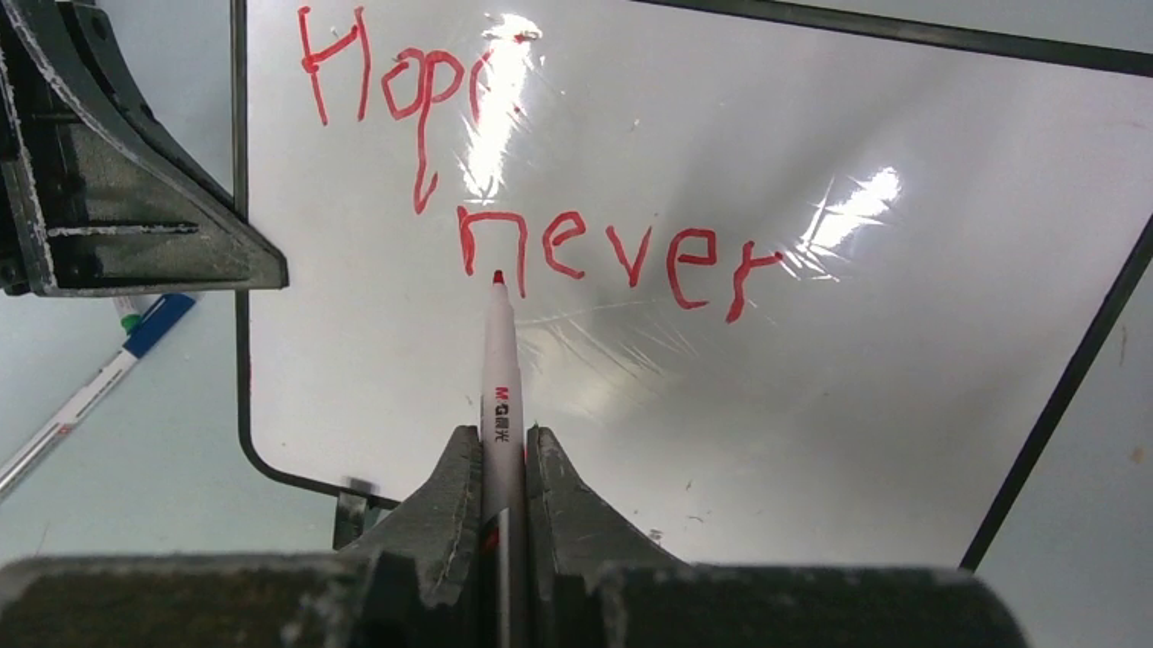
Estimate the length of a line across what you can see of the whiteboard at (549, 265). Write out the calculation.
Physical span ≈ 28.7 cm
Edges: (254, 224), (1082, 339)
Span in pixels = √((1082 − 254)² + (339 − 224)²) = 836 px
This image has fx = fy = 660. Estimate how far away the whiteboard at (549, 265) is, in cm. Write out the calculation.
Depth = focal length × physical span / span in pixels = 660 × 28.7 / 836 = 22.7 cm
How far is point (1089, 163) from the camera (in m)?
0.183
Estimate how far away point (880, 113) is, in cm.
19.2
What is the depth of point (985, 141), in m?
0.187
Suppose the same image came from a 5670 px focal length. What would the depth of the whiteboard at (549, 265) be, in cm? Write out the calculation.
Depth = focal length × physical span / span in pixels = 5670 × 28.7 / 836 = 194.7 cm
